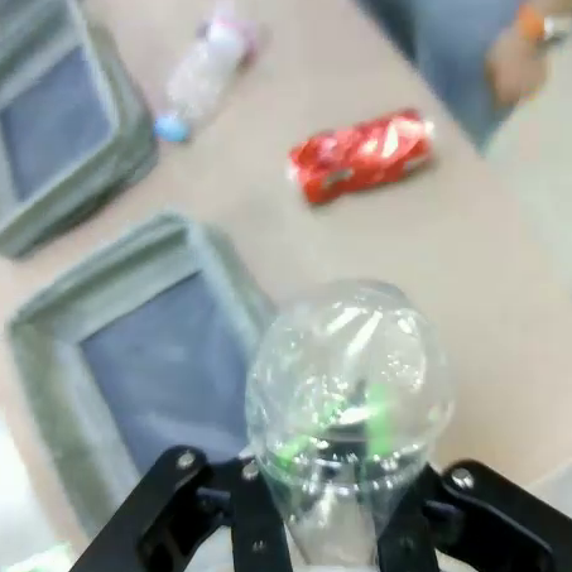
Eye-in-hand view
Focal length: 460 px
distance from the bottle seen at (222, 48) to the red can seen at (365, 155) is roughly 19.3 cm
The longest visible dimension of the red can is 12.2 cm.
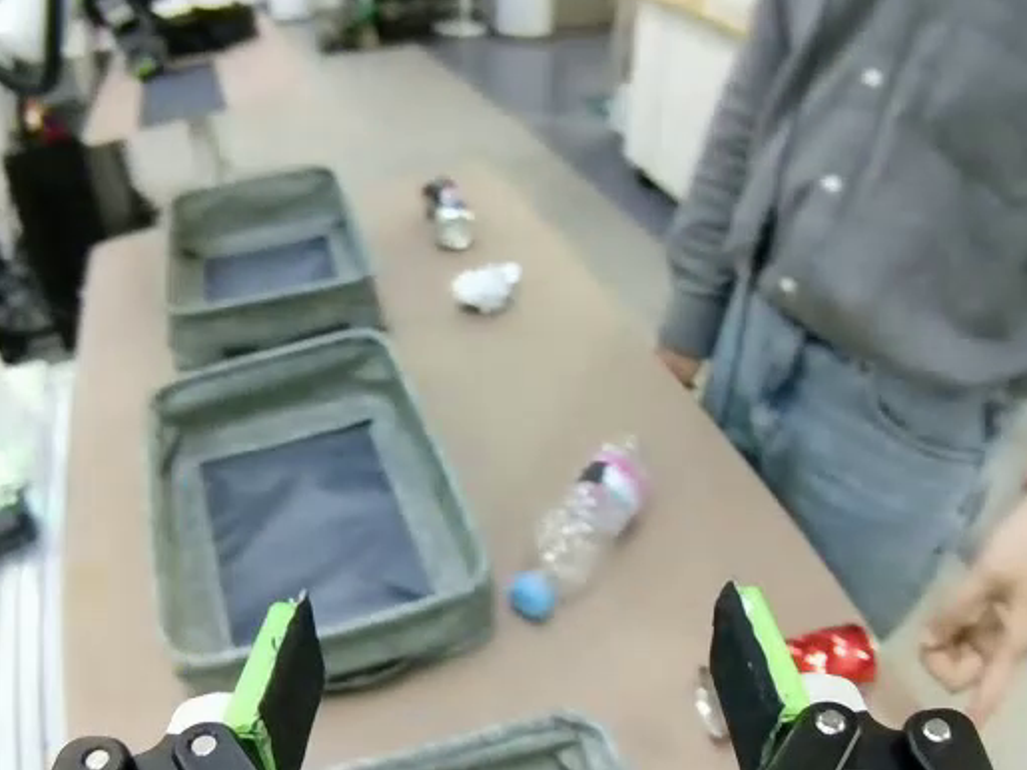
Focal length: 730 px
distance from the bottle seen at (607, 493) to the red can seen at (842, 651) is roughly 20.8 cm
